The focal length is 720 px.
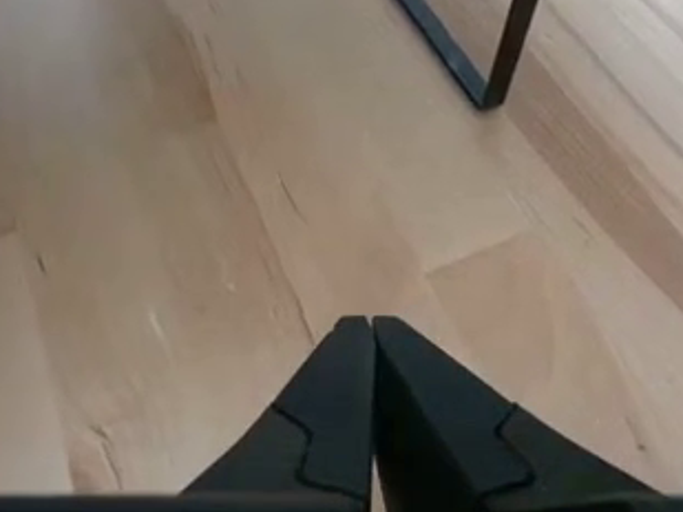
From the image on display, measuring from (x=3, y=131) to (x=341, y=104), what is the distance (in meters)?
0.153

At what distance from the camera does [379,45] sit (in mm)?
330

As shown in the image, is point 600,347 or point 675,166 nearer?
point 600,347

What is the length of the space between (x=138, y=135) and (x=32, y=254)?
0.069 meters

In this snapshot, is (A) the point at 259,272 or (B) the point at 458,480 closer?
(B) the point at 458,480

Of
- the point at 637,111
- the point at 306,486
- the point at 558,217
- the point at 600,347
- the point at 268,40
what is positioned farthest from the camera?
the point at 268,40

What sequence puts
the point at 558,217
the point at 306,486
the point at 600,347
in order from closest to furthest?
the point at 306,486
the point at 600,347
the point at 558,217

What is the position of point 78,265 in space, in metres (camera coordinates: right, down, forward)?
(-0.103, 0.004, 0.278)

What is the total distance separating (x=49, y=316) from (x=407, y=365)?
215 mm

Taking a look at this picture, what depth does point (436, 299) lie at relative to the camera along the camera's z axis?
10.39 inches

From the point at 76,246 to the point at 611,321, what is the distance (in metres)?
0.203

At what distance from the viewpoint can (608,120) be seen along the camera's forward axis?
0.301 meters

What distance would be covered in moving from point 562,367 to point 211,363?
4.77 inches

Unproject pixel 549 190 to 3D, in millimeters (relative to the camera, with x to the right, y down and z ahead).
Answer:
(81, -26, 285)

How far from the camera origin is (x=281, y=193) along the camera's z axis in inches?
11.45

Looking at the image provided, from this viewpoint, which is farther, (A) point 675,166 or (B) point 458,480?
(A) point 675,166

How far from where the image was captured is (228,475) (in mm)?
62

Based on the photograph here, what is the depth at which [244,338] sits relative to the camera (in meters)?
0.259

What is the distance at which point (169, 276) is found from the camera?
27.4cm

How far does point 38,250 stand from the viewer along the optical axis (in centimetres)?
28.3

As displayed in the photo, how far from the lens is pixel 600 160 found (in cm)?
29.1

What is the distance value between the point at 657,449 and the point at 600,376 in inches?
1.09

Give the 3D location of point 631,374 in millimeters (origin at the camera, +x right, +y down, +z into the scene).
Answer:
(97, 39, 247)
